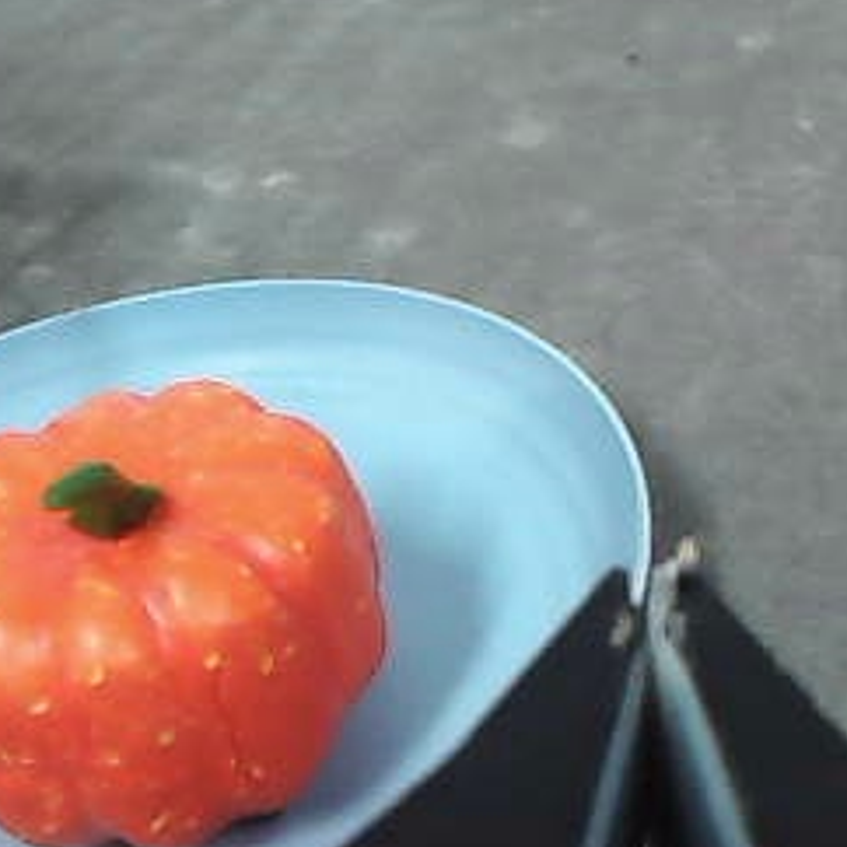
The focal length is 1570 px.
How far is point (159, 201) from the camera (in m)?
0.466
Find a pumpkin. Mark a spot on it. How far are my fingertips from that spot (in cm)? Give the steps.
Where the fingertips would meet: at (649, 611), depth ~ 13.4 cm
Pumpkin: at (127, 617), depth ~ 24.0 cm
Forward = object depth - fingertip depth = 24.0 - 13.4 = 10.6 cm
Right of the fingertips ~ -7.9 cm
Down from the fingertips ~ 2.1 cm
Straight-line distance = sqrt(forward**2 + right**2 + down**2) = sqrt(10.6**2 + (-7.9)**2 + 2.1**2) = 13.4 cm
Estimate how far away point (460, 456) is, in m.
0.340
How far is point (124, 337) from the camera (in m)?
0.368
